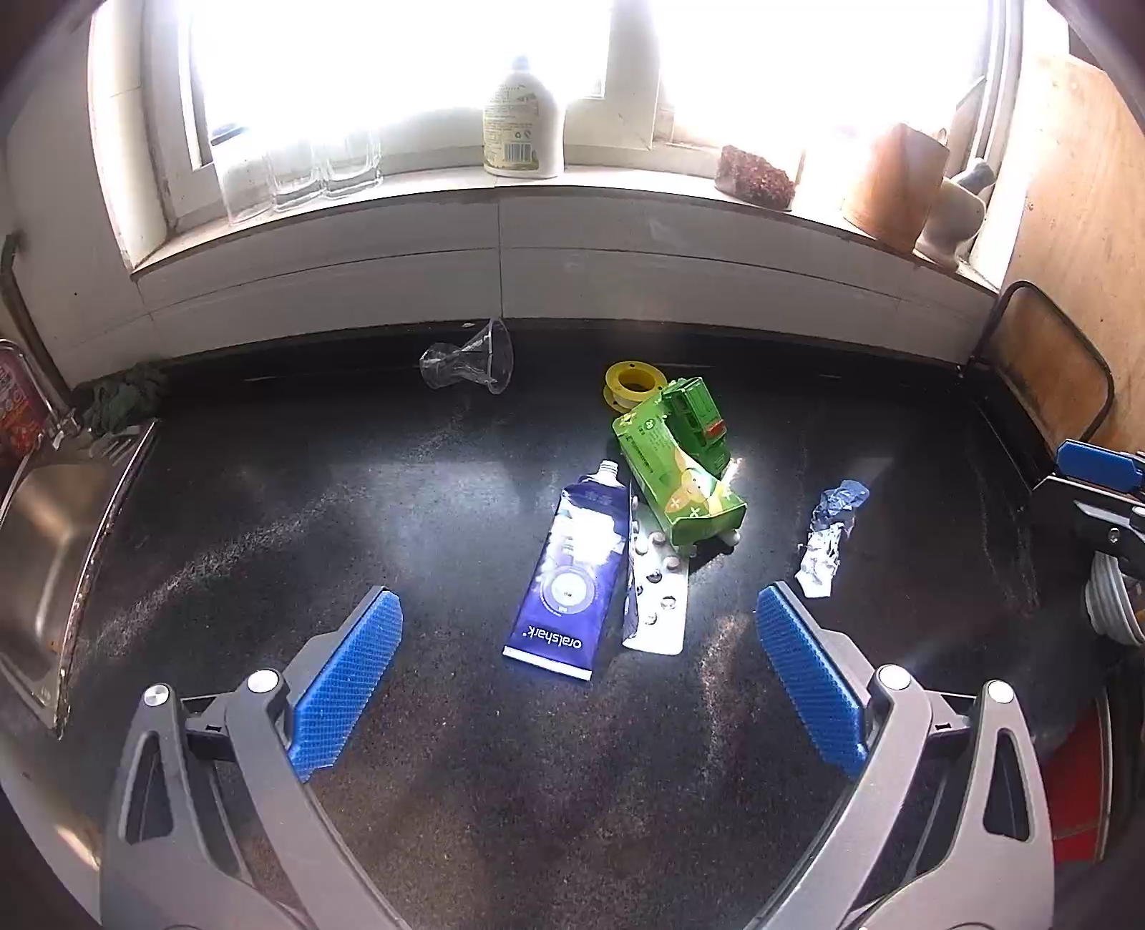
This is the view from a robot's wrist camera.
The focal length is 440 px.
the blue-and-white toothpaste tube_width = 0.051 meters.
the bright green cardboard carton @ (693, 505) to the blue-and-white toothpaste tube @ (562, 612) straight line = 0.109 meters.
the blue-and-white toothpaste tube depth value = 0.261 meters.
